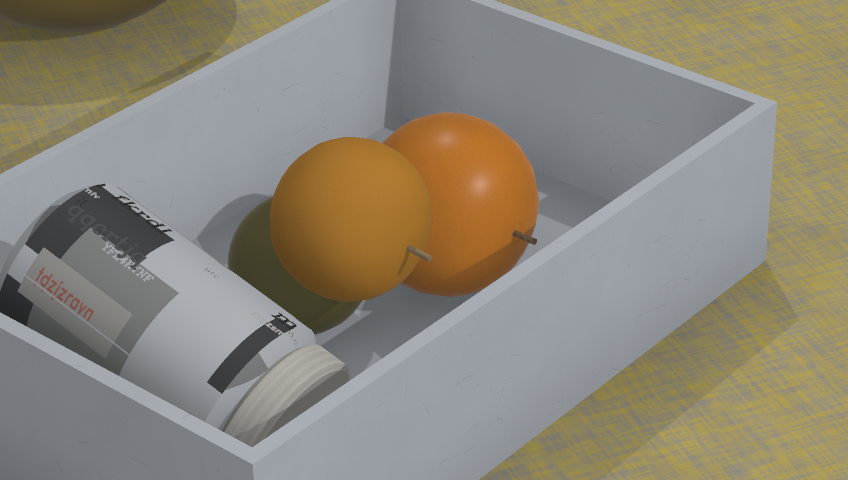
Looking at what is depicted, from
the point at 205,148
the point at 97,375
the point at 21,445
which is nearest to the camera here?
the point at 97,375

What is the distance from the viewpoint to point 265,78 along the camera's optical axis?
0.98 m

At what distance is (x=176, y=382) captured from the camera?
79.8 centimetres

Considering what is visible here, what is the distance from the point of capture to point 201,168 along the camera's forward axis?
972 mm

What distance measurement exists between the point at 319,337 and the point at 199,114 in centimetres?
11.0

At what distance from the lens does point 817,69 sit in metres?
1.11

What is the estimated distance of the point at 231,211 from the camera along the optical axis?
39.27 inches

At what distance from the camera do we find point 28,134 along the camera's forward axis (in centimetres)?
106.8

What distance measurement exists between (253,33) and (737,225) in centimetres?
31.2

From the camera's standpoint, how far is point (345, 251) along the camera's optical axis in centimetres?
83.5

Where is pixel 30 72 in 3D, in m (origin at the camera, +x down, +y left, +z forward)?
(-0.080, 0.189, 1.118)

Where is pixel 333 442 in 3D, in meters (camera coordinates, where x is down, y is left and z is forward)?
(0.067, 0.030, 0.768)

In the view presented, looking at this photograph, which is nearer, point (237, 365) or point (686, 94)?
point (237, 365)

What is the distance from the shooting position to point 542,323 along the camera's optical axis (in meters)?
0.85

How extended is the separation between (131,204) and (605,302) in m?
0.18

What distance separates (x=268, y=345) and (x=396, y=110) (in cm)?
28.3

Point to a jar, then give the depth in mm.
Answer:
[164,315], 805 mm

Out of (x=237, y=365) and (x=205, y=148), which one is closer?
(x=237, y=365)
